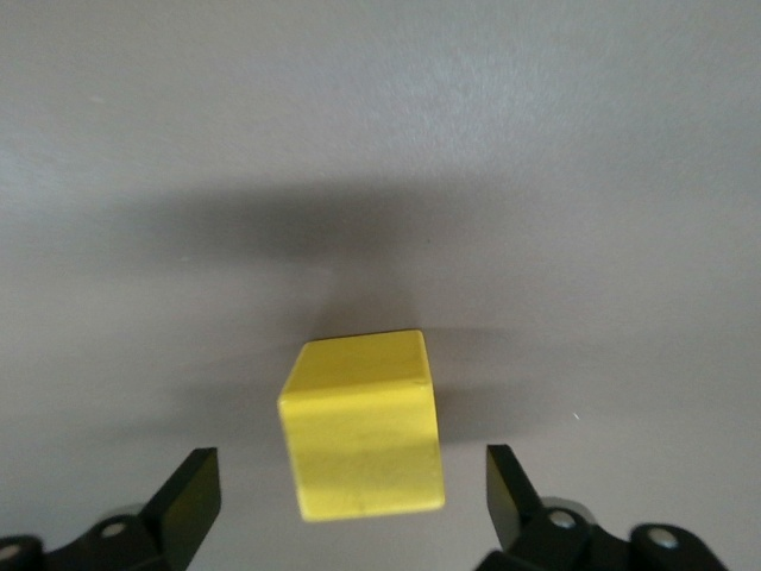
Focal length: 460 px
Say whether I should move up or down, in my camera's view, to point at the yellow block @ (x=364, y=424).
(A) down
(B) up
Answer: B
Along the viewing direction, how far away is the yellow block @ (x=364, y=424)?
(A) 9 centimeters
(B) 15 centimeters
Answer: B
